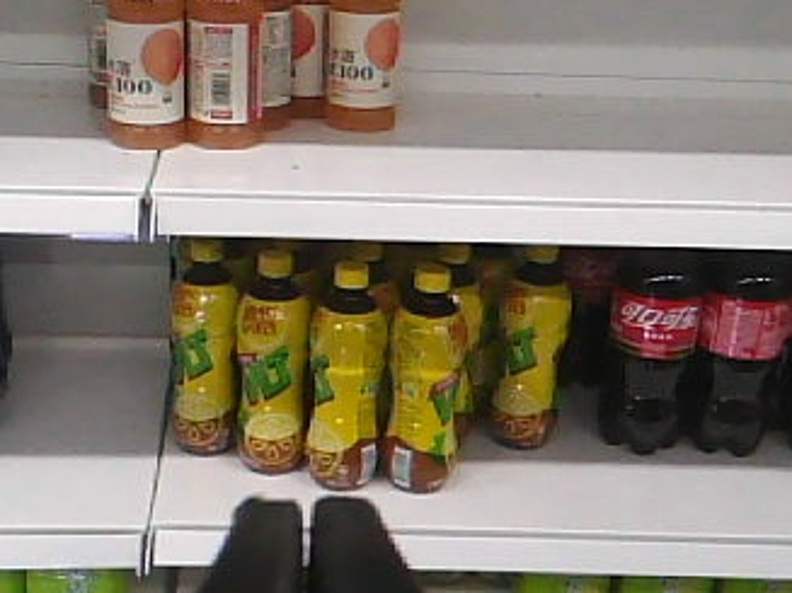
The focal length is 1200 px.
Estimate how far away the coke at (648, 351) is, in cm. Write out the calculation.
Actual size ≈ 6.6 cm
Opposite edges: (613, 346), (688, 357)
Size in the image = √((688 − 613)² + (357 − 346)²) = 76 px
Distance = focal length × actual size ÷ size in the image = 1200 × 6.6 ÷ 76 = 104.2 cm
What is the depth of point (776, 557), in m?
1.024
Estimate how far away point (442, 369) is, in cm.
101.6
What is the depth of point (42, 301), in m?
1.313
